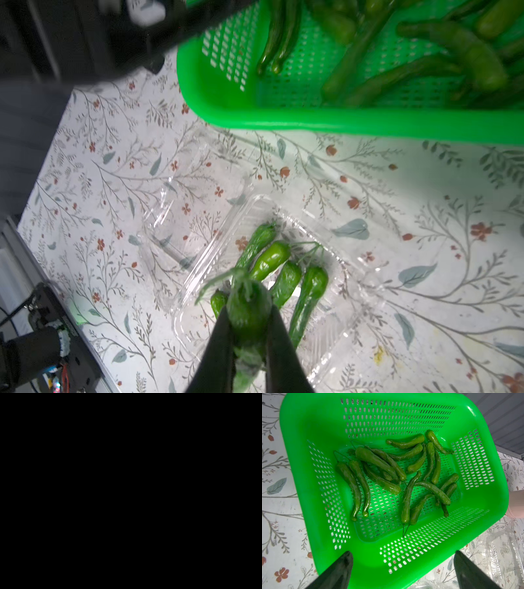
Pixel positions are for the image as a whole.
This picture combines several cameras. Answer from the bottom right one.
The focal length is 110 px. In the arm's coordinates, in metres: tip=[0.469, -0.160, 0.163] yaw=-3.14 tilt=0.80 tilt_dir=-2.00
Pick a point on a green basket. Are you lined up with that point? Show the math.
Green basket: pixel (294, 445)
Spot straight below the gripper: (373, 537)
Gap right in the image: about -0.104 m
Gap up in the image: about 0.099 m
Image right, in the arm's axes = (cos(yaw), sin(yaw)) = (cos(-3.14), sin(-3.14)) = (-1.000, -0.002)
Image up, in the arm's axes = (-sin(yaw), cos(yaw)) = (0.002, -1.000)
Move = gap right * image right + gap up * image up = -0.104 * (-1.000, -0.002) + 0.099 * (0.002, -1.000) = (0.104, -0.099) m
Goal = tip + move = (0.469, -0.160) + (0.104, -0.099) = (0.573, -0.259) m
Length of the move = sqrt(0.104^2 + (-0.099)^2) = 0.144 m
Lined up (within 0.02 m)? 0.144 >= 0.02, so no
